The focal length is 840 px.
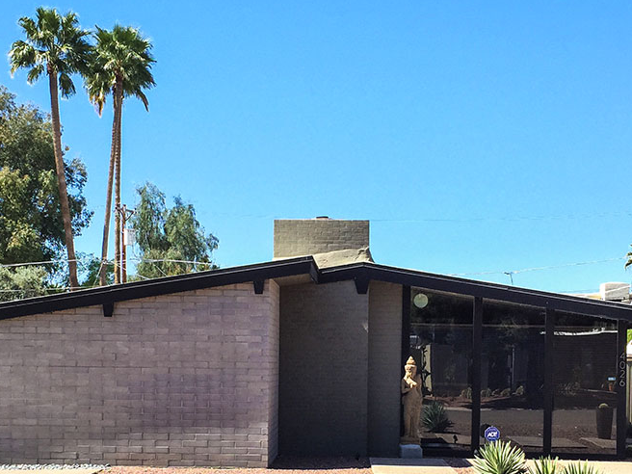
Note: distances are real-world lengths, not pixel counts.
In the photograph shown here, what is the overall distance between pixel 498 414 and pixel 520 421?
415mm

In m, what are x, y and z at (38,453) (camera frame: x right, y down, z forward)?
(-4.51, 3.52, 13.52)

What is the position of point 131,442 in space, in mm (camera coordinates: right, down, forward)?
(-2996, 3346, 13512)

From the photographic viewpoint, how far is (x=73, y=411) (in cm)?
1353

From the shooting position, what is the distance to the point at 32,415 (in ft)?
44.4

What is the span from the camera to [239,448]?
13434 mm

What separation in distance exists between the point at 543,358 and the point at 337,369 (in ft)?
12.4

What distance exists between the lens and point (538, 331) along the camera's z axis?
15222 mm

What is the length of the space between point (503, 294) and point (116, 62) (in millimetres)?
23258

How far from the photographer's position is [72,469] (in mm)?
13089

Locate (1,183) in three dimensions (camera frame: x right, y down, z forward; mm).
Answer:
(-15163, -2539, 41030)

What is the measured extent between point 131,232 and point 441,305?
35711 mm

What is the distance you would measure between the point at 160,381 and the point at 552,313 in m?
7.09

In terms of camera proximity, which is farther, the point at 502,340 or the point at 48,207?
the point at 48,207

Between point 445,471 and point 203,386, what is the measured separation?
163 inches

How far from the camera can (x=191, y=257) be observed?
1904 inches

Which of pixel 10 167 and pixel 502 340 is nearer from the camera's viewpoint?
pixel 502 340

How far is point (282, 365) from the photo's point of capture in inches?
600

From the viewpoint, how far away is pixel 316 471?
13175 mm

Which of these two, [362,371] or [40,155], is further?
[40,155]

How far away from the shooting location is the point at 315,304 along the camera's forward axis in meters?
15.3
